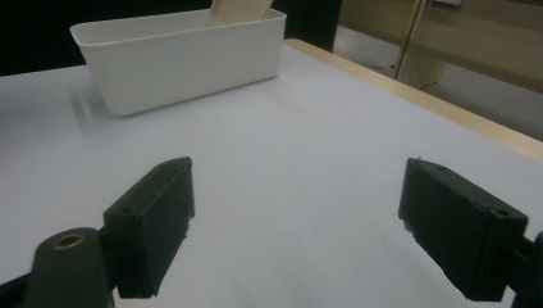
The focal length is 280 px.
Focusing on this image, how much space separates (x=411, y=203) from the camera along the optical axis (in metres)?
0.09

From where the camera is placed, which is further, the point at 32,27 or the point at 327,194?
the point at 32,27

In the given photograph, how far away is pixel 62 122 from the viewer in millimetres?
340

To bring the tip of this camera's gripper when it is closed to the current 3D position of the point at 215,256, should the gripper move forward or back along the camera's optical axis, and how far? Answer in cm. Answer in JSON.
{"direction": "forward", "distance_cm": 10.0}

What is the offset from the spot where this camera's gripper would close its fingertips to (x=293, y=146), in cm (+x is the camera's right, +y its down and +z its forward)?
(1.8, -1.5, 20.8)

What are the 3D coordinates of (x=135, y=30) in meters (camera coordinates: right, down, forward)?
(-0.191, -0.174, 0.390)

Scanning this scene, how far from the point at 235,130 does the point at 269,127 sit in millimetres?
43

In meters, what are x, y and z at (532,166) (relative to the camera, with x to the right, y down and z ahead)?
(0.287, 0.013, 0.304)

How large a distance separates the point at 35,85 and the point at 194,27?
248 millimetres

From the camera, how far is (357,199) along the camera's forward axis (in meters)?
0.26

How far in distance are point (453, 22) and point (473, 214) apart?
179.2 centimetres

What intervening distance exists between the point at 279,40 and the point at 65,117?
308mm

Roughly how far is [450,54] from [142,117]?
1709mm

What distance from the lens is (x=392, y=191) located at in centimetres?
26.9

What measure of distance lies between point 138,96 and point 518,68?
1.67 metres

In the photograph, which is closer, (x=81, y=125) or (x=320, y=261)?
(x=320, y=261)

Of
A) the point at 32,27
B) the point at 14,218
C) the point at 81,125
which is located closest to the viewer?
the point at 14,218

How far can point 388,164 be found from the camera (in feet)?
0.98

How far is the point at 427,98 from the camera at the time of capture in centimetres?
46.7

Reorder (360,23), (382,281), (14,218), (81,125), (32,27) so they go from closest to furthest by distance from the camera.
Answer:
1. (382,281)
2. (14,218)
3. (81,125)
4. (32,27)
5. (360,23)

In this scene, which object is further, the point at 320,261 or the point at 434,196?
the point at 320,261

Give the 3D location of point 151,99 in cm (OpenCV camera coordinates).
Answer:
(-15.4, -7.0, 35.8)

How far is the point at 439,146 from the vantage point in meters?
0.33

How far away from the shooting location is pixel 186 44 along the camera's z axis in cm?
34.3

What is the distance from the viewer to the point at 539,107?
1.86m

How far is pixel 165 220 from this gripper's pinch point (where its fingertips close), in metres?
0.06

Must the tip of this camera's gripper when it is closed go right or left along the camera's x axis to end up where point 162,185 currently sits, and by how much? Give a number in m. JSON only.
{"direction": "left", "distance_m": 0.038}
